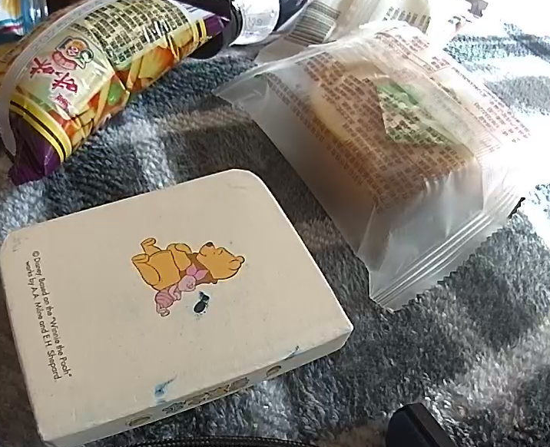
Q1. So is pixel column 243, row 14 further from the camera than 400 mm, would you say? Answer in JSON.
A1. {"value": false}

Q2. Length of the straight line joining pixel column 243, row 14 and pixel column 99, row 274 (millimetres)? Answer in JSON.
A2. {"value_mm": 176}

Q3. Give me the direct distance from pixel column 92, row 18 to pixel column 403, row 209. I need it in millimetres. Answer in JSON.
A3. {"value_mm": 152}

